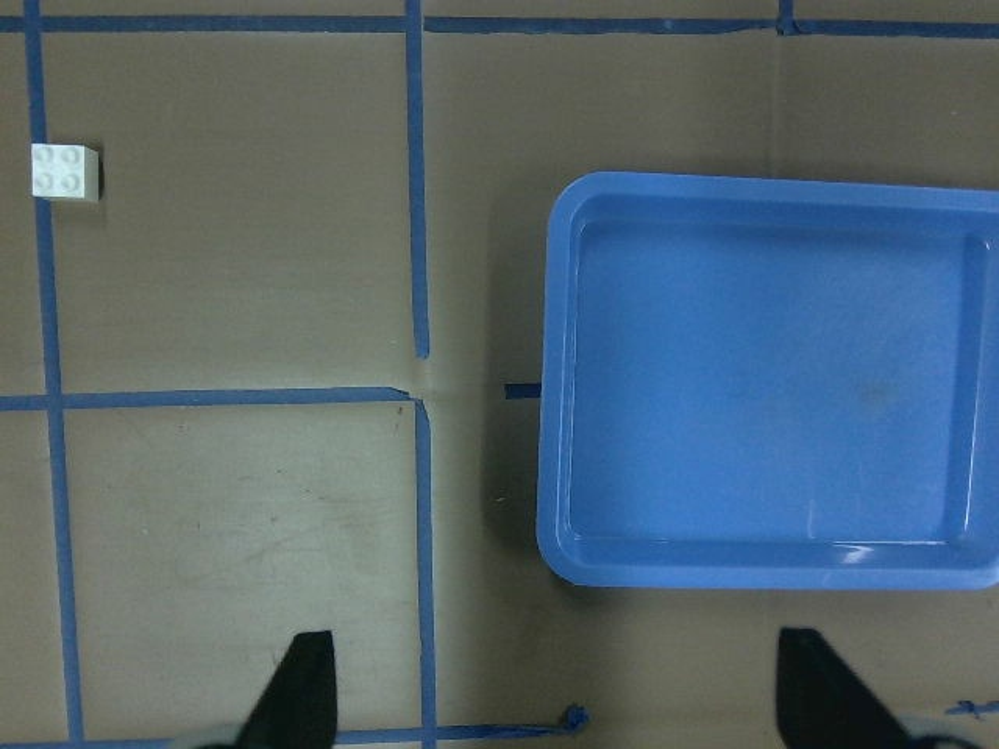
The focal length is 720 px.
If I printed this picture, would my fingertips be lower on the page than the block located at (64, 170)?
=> yes
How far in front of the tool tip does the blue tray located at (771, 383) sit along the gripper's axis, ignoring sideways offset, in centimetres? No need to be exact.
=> ~30 centimetres
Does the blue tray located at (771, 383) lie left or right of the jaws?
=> right
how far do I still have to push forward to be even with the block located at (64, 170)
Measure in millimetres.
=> ~278 millimetres
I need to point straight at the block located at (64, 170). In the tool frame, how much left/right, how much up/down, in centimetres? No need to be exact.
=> left by 27 centimetres / up by 15 centimetres
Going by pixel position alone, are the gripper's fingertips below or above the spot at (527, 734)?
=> above
